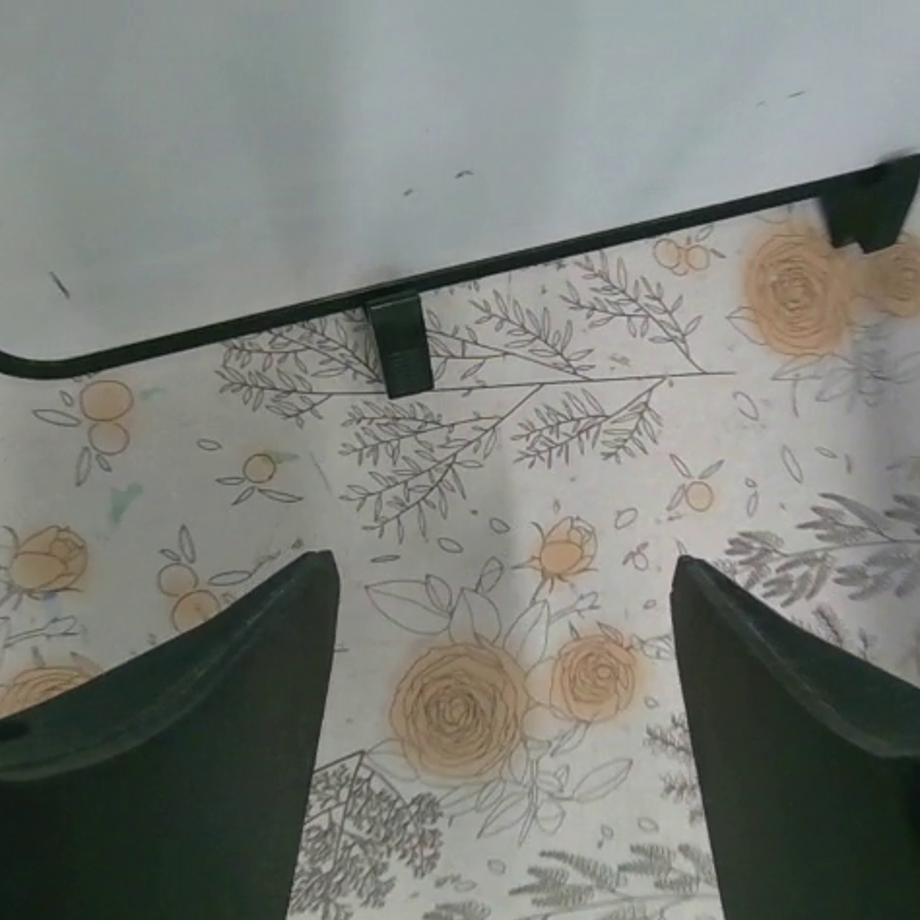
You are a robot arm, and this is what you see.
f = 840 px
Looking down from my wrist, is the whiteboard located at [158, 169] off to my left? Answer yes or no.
Yes.
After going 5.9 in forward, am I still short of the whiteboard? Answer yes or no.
No.
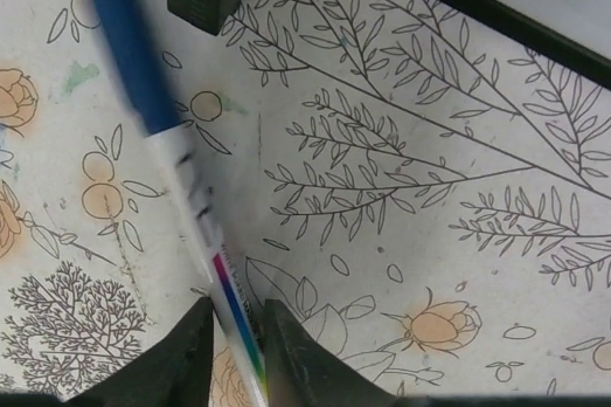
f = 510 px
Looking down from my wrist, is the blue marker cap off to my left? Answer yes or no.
Yes.
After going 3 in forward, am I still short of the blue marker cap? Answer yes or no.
No.
